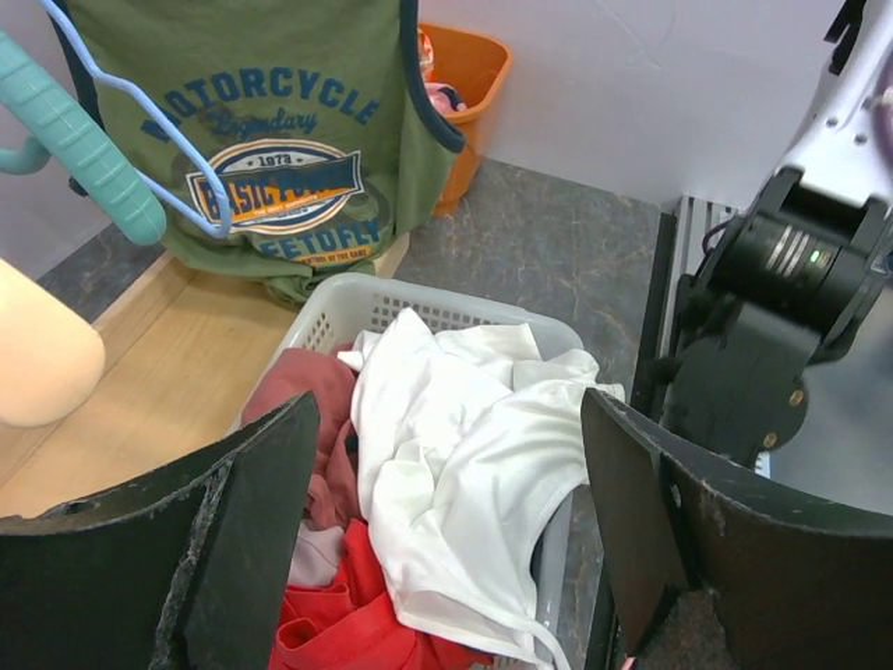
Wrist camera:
which way to nudge the arm for the red cloth seen at column 339, row 627, left or right
Tell me briefly.
Left, judging by the image.
How far are the tips of the gripper jaws from the white basket seen at column 352, row 303? Answer in a sentence.
The white basket seen at column 352, row 303 is 0.421 metres away.
